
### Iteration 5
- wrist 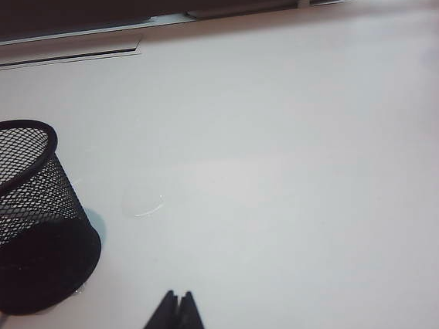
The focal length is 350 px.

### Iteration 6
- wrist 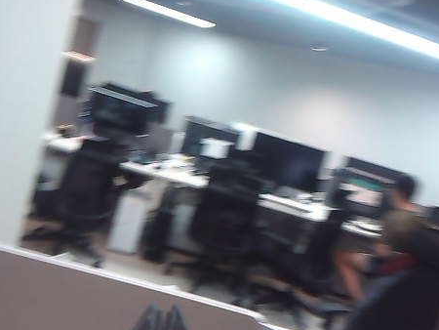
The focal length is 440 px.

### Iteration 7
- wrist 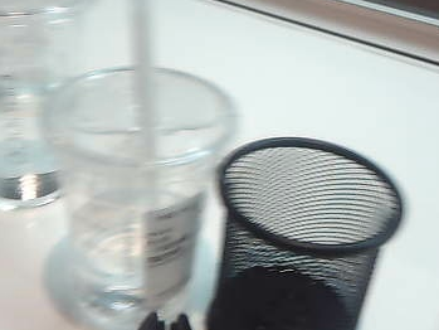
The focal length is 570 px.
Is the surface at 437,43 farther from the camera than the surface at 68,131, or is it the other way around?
The surface at 437,43.
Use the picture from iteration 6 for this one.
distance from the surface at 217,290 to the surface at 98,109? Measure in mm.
About 1472 millimetres.
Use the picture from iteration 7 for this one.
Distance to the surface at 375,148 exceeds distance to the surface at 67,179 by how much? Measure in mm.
About 237 millimetres.
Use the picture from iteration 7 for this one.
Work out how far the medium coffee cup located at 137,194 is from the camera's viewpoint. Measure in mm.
About 262 millimetres.
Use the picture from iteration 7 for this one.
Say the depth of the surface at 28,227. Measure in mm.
About 384 millimetres.
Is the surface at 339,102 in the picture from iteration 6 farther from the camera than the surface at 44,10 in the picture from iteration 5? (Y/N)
Y.
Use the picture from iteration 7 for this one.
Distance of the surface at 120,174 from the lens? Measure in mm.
About 251 millimetres.
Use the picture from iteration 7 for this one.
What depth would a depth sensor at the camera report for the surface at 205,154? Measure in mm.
About 260 millimetres.
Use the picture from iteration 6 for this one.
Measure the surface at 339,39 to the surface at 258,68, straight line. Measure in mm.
About 966 millimetres.
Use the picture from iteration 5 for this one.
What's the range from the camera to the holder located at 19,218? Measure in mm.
About 205 millimetres.
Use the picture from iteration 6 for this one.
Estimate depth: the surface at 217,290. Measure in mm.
About 3091 millimetres.
